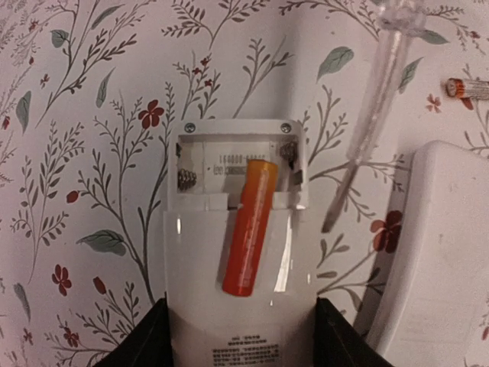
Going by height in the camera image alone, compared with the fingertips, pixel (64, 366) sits lower.
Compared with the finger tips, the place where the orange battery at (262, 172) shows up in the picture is higher.
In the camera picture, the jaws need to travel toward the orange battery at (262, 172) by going up.
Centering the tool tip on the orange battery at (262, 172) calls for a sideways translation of 6 mm to the right.
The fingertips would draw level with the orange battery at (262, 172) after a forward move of 19 mm.
